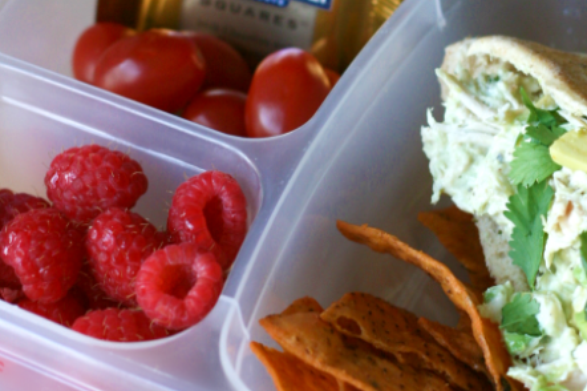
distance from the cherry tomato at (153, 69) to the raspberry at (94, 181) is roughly 40 millimetres
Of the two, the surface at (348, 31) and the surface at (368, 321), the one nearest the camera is the surface at (368, 321).
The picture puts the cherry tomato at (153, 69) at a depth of 404 millimetres.
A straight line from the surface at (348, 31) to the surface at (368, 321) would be 86 millimetres long.
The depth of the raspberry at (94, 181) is 372 millimetres.
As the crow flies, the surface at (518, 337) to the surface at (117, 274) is 78 millimetres.
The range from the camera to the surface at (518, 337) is 363 millimetres.
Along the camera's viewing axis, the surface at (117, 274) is 364 millimetres out.
